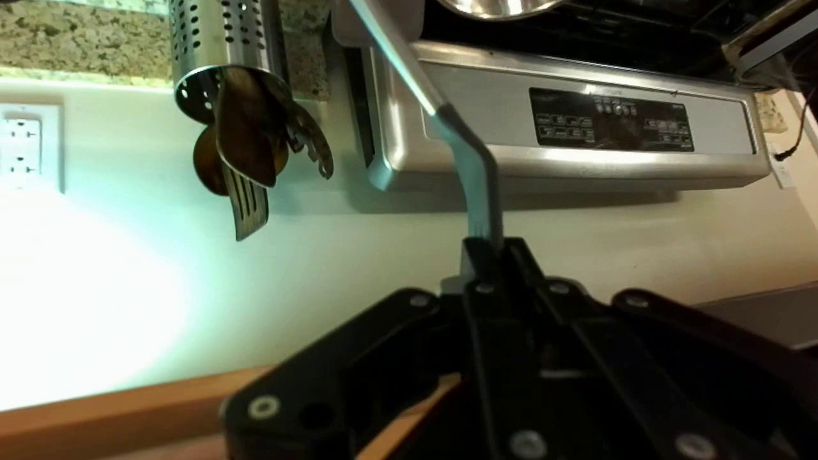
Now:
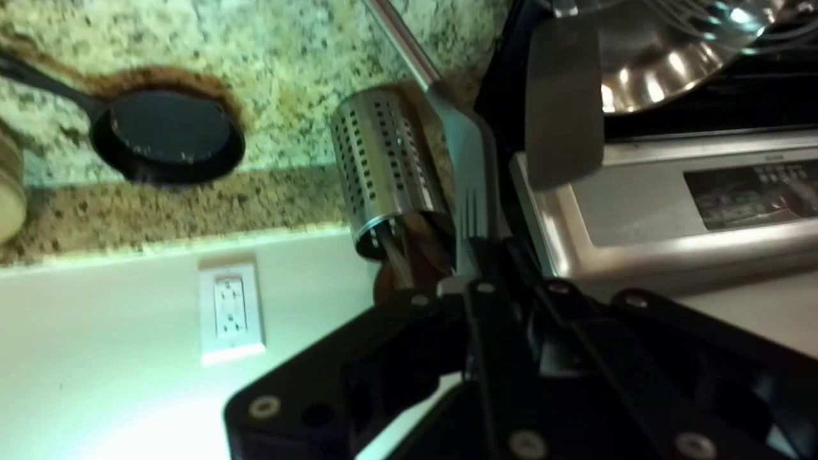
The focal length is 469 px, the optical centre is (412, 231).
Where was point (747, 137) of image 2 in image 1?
[595, 68]
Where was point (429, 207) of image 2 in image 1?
[265, 70]
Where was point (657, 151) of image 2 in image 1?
[510, 63]
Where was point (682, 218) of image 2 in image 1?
[518, 128]
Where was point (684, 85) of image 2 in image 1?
[541, 4]
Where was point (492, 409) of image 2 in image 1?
on the gripper
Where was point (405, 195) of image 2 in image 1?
[236, 51]
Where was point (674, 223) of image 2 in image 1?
[510, 132]
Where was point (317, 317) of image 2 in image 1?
[133, 177]
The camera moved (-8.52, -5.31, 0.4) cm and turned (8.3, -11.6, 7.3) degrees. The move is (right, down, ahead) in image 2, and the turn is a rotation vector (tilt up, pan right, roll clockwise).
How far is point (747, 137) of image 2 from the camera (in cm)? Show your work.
In image 1: (595, 68)
Lens distortion: small
With the camera's turn undone = (595, 68) rotated by (-8.3, 11.6, -7.3) degrees = (684, 100)
Disparity in x = 684 − 747 = -63 px
Pixels from centre = 684 − 412 = 272 px
Depth = (focal length × move right − pixels from centre × move ahead) ÷ disparity = (469 × (-8.52) − 272 × 0.4) ÷ (-63) = (-3995.88 − 108.8) ÷ (-63) = -4104.68 ÷ (-63) = 65.2 cm
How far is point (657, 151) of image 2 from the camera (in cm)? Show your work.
In image 1: (510, 63)
Lens distortion: small
With the camera's turn undone = (510, 63) rotated by (-8.3, 11.6, -7.3) degrees = (589, 112)
Disparity in x = 589 − 657 = -68 px
Pixels from centre = 589 − 412 = 177 px
Depth = (focal length × move right − pixels from centre × move ahead) ÷ disparity = (469 × (-8.52) − 177 × 0.4) ÷ (-68) = (-3995.88 − 70.8) ÷ (-68) = -4066.68 ÷ (-68) = 59.8 cm
